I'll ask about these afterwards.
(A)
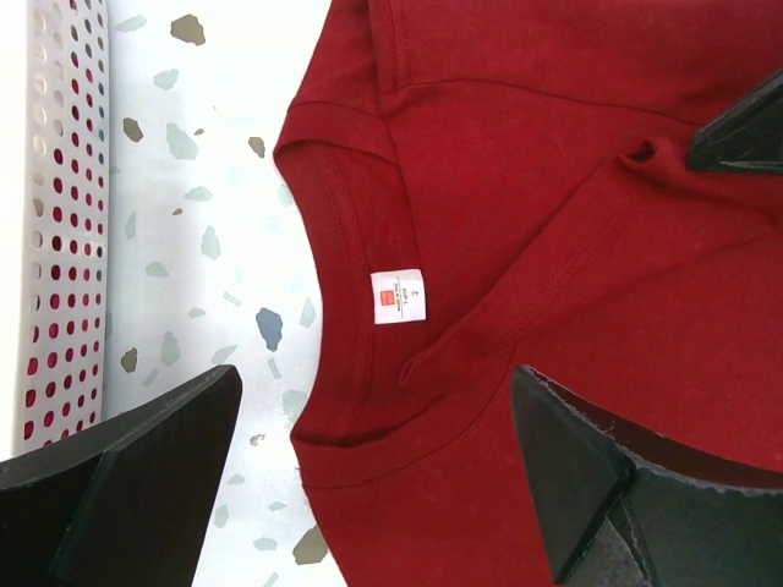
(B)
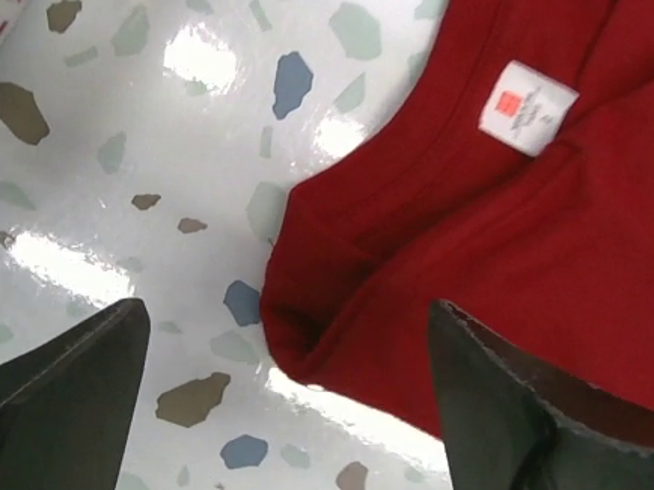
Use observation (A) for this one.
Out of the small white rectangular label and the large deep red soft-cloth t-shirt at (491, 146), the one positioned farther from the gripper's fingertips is the large deep red soft-cloth t-shirt.
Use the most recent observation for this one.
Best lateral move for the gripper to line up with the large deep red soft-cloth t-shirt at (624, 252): right.
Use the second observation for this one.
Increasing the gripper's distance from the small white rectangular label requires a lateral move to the left.
